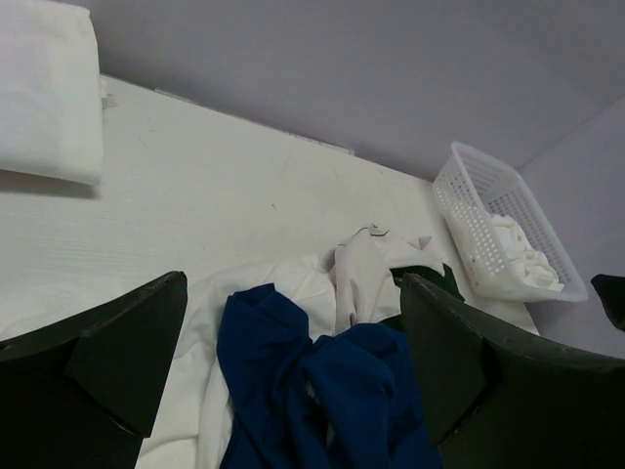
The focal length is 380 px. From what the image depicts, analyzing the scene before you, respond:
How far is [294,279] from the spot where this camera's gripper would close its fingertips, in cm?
30.3

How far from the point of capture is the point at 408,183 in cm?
81.0

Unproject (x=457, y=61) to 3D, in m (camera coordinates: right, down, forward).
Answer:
(0.256, -0.298, 0.639)

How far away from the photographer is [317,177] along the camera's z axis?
0.659 meters

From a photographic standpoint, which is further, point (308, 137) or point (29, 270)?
point (308, 137)

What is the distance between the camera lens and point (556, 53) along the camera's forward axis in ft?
2.152

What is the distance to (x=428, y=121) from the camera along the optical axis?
748mm

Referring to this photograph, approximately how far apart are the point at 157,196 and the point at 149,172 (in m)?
0.038

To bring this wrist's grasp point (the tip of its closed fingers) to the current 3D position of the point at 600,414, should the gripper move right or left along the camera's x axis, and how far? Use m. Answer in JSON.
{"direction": "right", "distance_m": 0.045}

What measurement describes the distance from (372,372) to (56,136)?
1.319 feet

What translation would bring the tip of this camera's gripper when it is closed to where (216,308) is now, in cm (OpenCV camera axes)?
(-8.6, 5.5, 24.4)

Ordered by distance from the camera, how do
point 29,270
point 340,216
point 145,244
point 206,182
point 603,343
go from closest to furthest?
point 29,270
point 145,244
point 206,182
point 340,216
point 603,343

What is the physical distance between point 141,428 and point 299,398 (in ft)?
0.882

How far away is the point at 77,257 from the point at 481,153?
784 mm

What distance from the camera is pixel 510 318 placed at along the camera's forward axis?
752 mm

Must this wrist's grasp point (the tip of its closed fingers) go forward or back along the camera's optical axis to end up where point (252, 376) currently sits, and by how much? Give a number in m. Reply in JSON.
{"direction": "forward", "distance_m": 0.220}

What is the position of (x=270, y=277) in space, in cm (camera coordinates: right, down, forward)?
(-3.9, 4.5, 44.5)

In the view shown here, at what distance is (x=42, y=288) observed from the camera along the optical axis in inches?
13.81

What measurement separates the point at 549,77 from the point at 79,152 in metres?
0.779

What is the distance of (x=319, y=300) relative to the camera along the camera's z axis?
442 mm

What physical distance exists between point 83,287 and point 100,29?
358 millimetres

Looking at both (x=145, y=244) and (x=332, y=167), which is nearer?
(x=145, y=244)

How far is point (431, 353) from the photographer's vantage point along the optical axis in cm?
11.2

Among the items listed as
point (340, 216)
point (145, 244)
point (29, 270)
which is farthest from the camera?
point (340, 216)

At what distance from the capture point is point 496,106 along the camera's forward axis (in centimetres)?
74.1

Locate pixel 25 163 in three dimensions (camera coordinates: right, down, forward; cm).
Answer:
(-27.0, -7.2, 36.6)
